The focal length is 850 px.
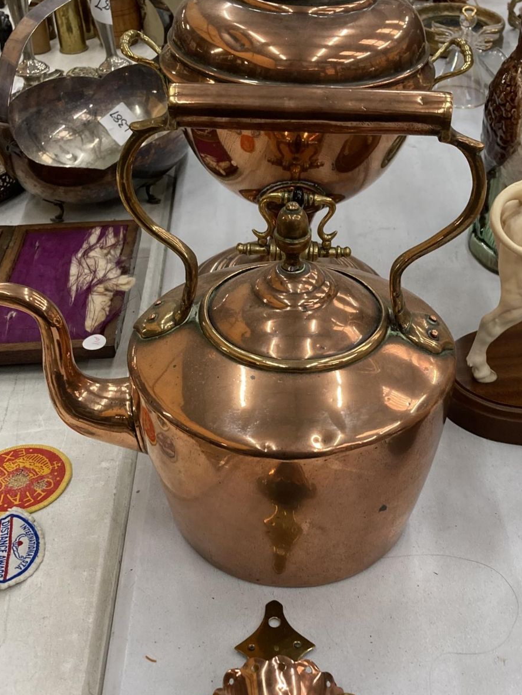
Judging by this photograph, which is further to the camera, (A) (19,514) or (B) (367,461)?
(A) (19,514)

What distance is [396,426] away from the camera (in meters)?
0.66

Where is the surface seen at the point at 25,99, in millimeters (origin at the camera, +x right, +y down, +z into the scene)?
(-361, -381, 1315)

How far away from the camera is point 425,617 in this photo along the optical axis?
79 centimetres

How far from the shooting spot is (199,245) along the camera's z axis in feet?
4.16

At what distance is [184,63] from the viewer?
2.70 feet

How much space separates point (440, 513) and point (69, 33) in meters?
1.41

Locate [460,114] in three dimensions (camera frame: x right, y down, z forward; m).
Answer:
(0.37, -0.43, 1.57)

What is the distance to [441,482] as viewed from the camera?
91cm

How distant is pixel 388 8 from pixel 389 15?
16mm

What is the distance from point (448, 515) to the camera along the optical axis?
878mm

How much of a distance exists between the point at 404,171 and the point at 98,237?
54 centimetres

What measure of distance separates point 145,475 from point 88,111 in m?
0.72

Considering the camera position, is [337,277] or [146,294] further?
[146,294]

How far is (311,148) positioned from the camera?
31.5 inches

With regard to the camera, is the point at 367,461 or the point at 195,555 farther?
the point at 195,555

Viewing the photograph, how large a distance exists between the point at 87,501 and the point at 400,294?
0.41m

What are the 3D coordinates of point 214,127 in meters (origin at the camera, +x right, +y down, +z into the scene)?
(-0.03, -0.16, 0.62)

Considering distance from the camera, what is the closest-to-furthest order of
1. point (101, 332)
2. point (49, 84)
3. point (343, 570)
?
point (343, 570)
point (101, 332)
point (49, 84)

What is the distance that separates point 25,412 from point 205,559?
0.32m

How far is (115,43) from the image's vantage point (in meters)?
1.60

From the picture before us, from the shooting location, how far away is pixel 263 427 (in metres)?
0.65

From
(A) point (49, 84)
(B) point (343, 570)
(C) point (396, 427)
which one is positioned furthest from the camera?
(A) point (49, 84)
